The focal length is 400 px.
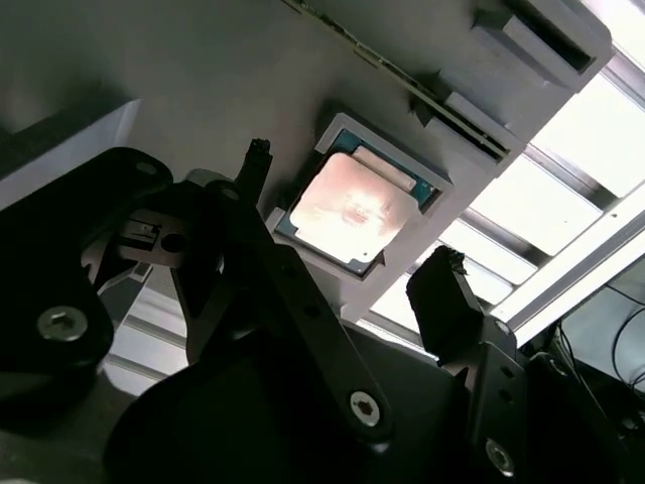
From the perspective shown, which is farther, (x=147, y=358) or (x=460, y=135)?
(x=147, y=358)

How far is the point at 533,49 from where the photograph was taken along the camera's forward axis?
123 mm

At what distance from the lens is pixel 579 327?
3.937 feet

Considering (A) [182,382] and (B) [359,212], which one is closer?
(A) [182,382]

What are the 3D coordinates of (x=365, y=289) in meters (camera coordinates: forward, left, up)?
(0.208, -0.023, -0.026)

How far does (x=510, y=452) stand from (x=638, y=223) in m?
0.178

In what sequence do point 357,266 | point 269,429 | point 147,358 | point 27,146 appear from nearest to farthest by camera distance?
point 269,429
point 27,146
point 357,266
point 147,358

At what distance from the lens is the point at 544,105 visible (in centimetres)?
15.4

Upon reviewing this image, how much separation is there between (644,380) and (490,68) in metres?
1.658

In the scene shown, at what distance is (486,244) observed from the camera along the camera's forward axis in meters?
0.200

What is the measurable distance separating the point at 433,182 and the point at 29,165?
0.136m

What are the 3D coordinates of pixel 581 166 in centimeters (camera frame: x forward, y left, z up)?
(17.6, -11.6, 3.3)

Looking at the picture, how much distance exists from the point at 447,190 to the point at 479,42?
0.180ft

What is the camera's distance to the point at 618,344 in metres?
1.242

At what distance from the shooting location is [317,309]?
79 millimetres

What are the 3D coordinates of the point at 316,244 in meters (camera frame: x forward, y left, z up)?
(0.177, 0.002, -0.002)

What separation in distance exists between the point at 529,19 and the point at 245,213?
11.0 cm

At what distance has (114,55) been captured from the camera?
149 mm

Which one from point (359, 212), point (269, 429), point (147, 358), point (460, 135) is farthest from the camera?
point (147, 358)

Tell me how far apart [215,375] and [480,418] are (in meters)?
0.048

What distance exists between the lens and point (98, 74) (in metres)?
0.152

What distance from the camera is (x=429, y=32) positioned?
14.2cm

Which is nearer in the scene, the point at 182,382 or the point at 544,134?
the point at 182,382
